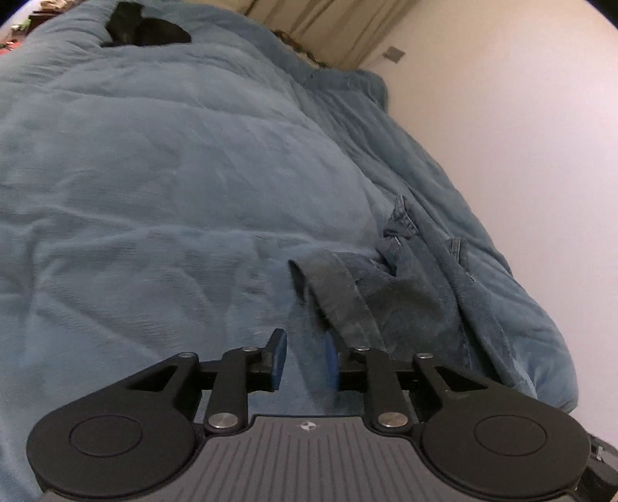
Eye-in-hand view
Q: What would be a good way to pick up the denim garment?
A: Pinch a raised fold and lift
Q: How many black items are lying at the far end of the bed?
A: One
Q: At what distance from the camera does the point at (317, 68) appear? I need it in m. Round it. Format: JSON
A: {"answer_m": 1.34}
Q: Compared with the point at (231, 126), is the point at (167, 280) farther from the camera? Format: JSON
A: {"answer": false}
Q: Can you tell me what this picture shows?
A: A black two-fingered gripper is held over a bed with a blue cover, where a crumpled denim garment lies near the right side and a black item rests at the far end.
Q: Depth-wise, which is further back, the point at (63, 287) or the point at (483, 88)? Format: JSON
A: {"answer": "point at (483, 88)"}
Q: Report the depth value at the blanket seen at (155, 193). I need it in m. Round it. Format: JSON
A: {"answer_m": 0.26}
